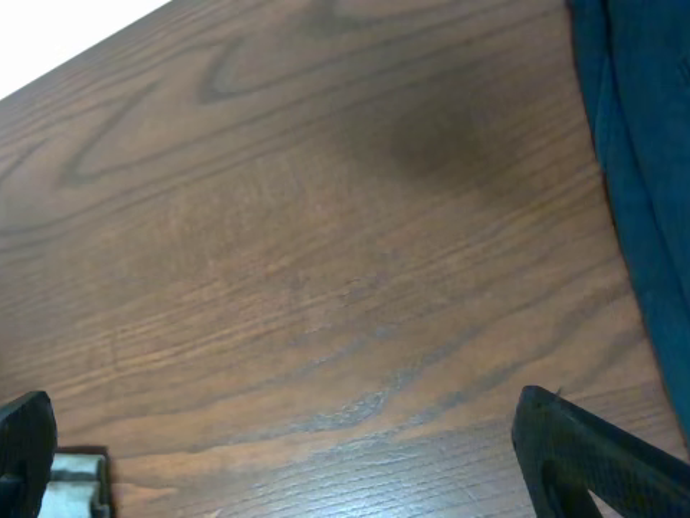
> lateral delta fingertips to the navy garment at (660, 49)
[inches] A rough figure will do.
From here, 7in to the right.
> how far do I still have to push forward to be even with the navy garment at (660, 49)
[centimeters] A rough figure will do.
Roughly 18cm.
